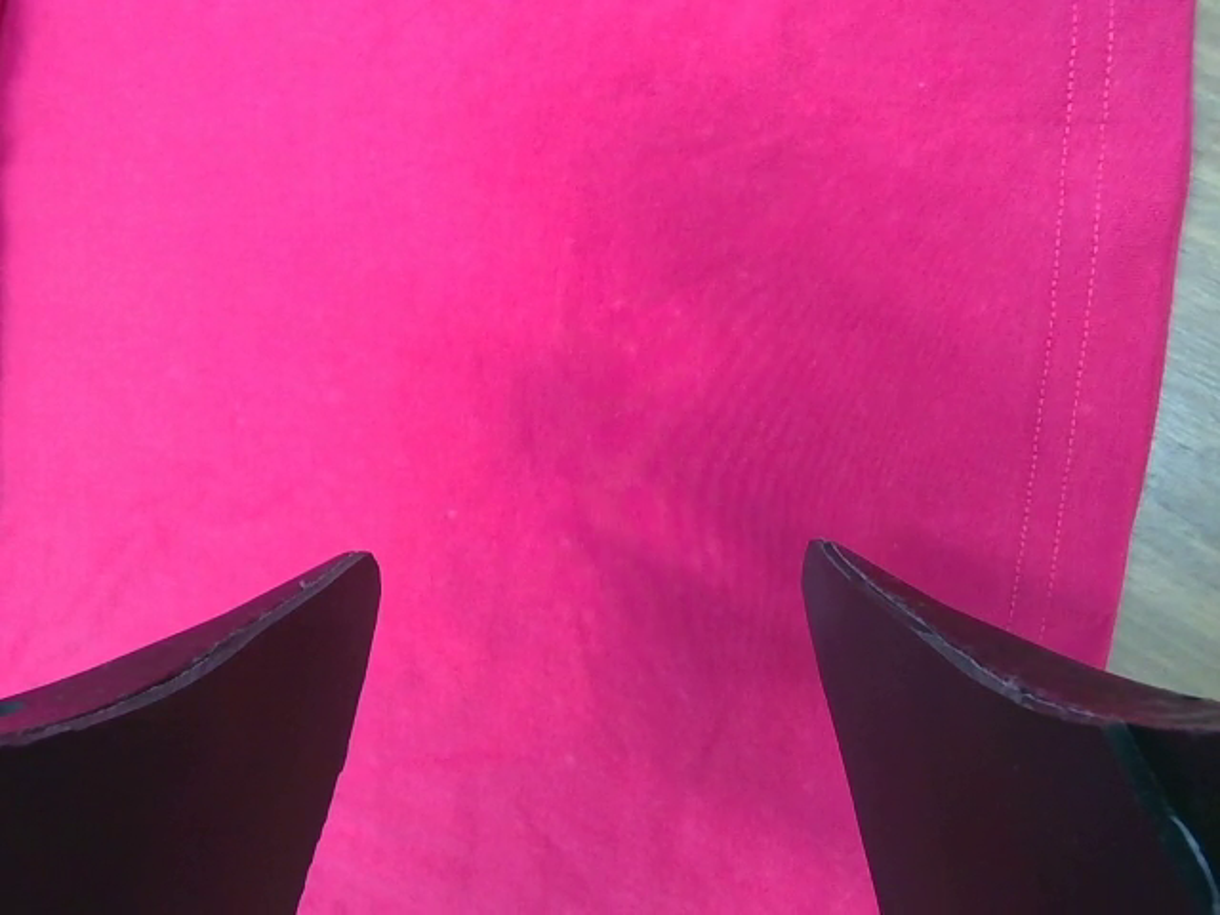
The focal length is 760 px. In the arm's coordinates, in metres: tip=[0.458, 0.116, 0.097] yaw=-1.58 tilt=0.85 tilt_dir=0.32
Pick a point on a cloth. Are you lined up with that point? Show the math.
Cloth: pixel (574, 309)
Going straight down, the gripper lands at: (675, 514)
Error right in the image: about -0.027 m
Error up in the image: about 0.057 m
Image right, in the arm's axes = (cos(yaw), sin(yaw)) = (cos(-1.58), sin(-1.58)) = (-0.009, -1.000)
Image up, in the arm's axes = (-sin(yaw), cos(yaw)) = (1.000, -0.009)
Move = error right * image right + error up * image up = -0.027 * (-0.009, -1.000) + 0.057 * (1.000, -0.009) = (0.057, 0.026) m
Goal = tip + move = (0.458, 0.116) + (0.057, 0.026) = (0.515, 0.142) m
Distance to move = sqrt(0.057^2 + 0.026^2) = 0.063 m
Lined up (within 0.02 m)? 0.063 >= 0.02, so no
